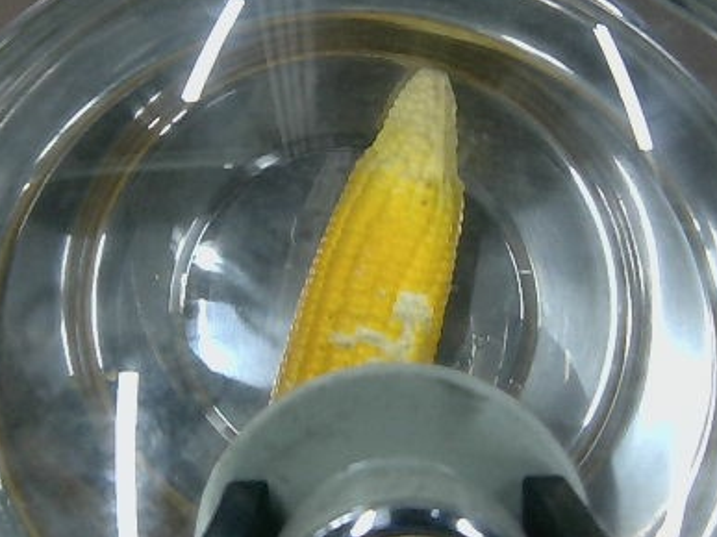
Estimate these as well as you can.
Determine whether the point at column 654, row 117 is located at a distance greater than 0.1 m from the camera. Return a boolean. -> True
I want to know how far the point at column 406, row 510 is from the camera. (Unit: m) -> 0.133 m.
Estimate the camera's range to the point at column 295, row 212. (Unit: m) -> 0.303 m.
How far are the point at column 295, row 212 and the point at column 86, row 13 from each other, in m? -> 0.115 m.
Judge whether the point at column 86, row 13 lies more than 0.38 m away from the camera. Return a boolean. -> False
